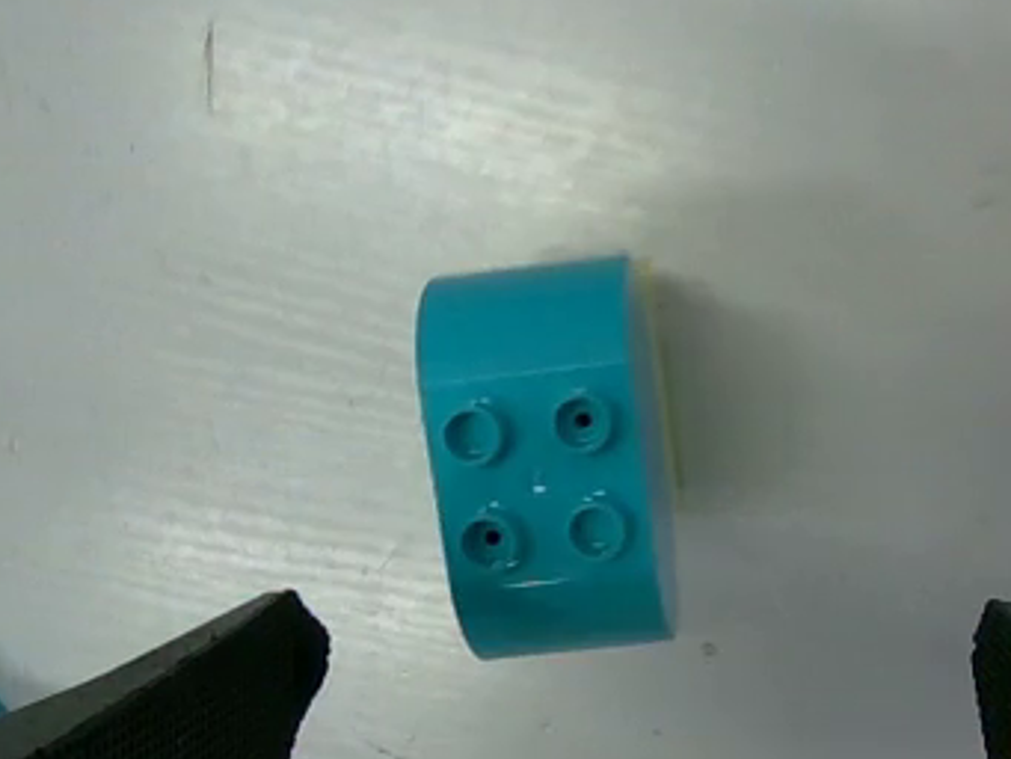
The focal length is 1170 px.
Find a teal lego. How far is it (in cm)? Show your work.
Pixel: (541, 369)
Edge pixels: (526, 267), (573, 647)
Size in pixels = √((573 - 526)² + (647 - 267)²) = 383 px
True size ≈ 5.9 cm
Depth = focal length · true size / size in pixels = 1170 · 5.9 / 383 = 18.0 cm
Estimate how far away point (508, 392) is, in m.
0.169
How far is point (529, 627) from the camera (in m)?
0.180
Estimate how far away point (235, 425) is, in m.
0.251
